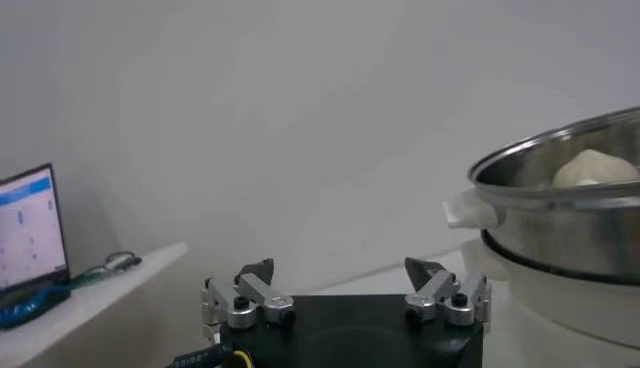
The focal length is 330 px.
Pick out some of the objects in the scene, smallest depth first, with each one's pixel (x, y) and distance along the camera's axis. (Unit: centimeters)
1. metal steamer pot: [591, 233], 23.0 cm
2. white steamed bun: [590, 166], 35.7 cm
3. laptop: [33, 257], 69.1 cm

